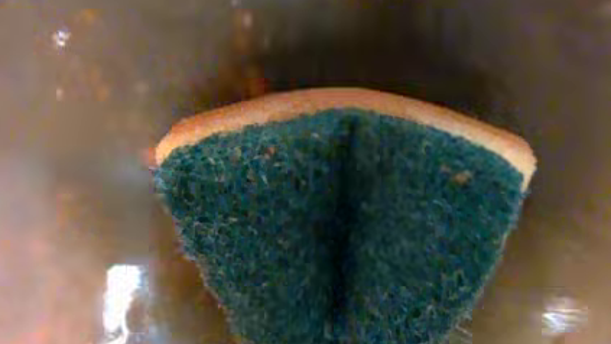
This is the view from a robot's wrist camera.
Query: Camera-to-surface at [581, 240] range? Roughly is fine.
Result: 9 centimeters.
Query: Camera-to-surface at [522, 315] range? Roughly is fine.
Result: 9 centimeters.
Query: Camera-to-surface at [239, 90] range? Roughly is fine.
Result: 8 centimeters.
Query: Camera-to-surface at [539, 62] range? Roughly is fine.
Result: 8 centimeters.
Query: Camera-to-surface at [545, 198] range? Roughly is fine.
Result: 9 centimeters.
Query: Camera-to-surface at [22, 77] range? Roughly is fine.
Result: 9 centimeters.
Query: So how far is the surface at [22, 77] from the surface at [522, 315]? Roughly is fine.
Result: 10 centimeters.
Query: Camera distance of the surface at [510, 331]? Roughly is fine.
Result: 9 centimeters.
